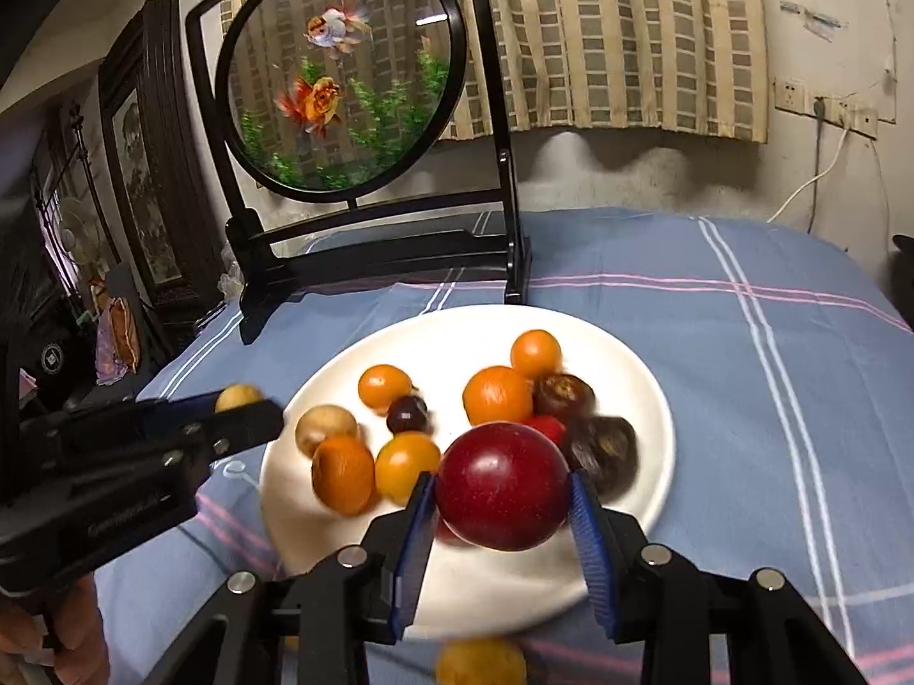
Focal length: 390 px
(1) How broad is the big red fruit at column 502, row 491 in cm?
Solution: Around 4.0 cm across.
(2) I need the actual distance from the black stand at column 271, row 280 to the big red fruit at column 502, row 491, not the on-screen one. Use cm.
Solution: roughly 49.0 cm
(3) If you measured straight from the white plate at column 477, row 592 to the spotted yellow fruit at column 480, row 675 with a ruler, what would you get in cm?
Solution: Roughly 5.2 cm.
